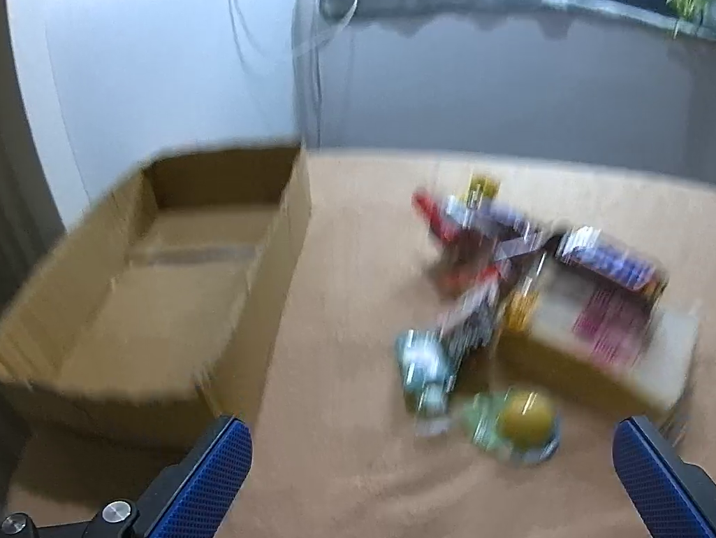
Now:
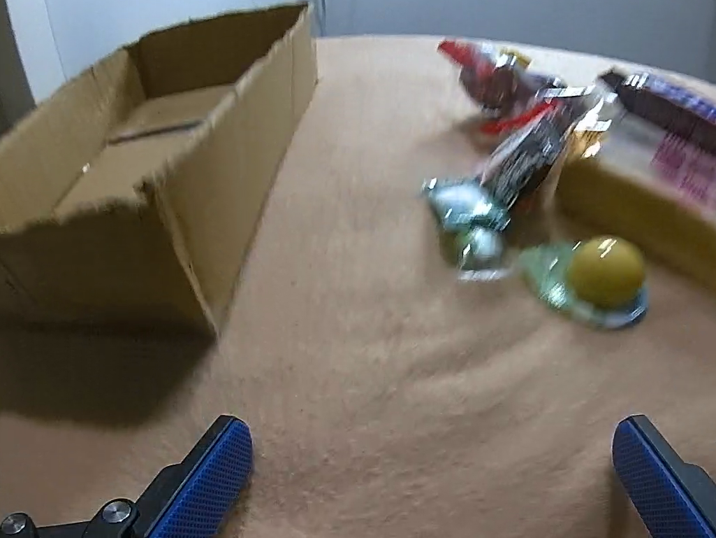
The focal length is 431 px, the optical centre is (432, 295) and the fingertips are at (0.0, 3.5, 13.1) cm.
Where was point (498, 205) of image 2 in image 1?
[448, 364]
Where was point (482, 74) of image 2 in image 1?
[445, 235]
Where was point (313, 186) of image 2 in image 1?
[309, 333]
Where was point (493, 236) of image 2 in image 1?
[442, 394]
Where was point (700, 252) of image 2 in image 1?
[611, 398]
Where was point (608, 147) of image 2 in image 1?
[540, 311]
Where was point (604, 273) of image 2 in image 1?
[524, 425]
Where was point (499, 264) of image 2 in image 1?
[444, 415]
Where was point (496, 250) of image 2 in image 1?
[443, 406]
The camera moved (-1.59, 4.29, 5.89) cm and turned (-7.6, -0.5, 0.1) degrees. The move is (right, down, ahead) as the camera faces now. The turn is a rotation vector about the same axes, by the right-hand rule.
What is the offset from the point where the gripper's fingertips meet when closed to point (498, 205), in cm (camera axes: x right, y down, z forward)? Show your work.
In image 1: (448, 364)
Lens distortion: small
With the camera's turn undone = (448, 364) rotated by (7.6, 0.5, -0.1) degrees = (452, 306)
Disparity in y = 306 - 205 = 101 px
Pixels from centre = 306 - 295 = 11 px
Depth = (focal length * move down - pixels from centre * move ahead) / disparity = (431 * 4.29 - 11 * 5.89) / 101 = (1848.99 - 64.79) / 101 = 1784.2 / 101 = 17.7 cm
Right of the camera = (x - centre x) * depth / focal length = (498 - 432) * 17.7 / 431 = 2.7 cm
Down from the camera = (y - centre y) * depth / focal length = (205 - 295) * 17.7 / 431 = -3.7 cm
Offset = (right, down, depth) - fingertips = (2.7, -3.7, 17.7) - (0.0, 3.5, 13.1) = (2.7, -7.2, 4.6) cm
Between the fingers? no
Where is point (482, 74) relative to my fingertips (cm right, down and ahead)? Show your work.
In image 1: (445, 235)
Lens distortion: too large to triangulate
Depth ≈ 21.0 cm
Right of the camera ≈ 2.7 cm
Down from the camera ≈ -11.9 cm
Offset = (right, down, depth) - fingertips = (2.7, -11.9, 21.0) - (0.0, 3.5, 13.1) = (2.7, -15.4, 7.9) cm
Between the fingers? no
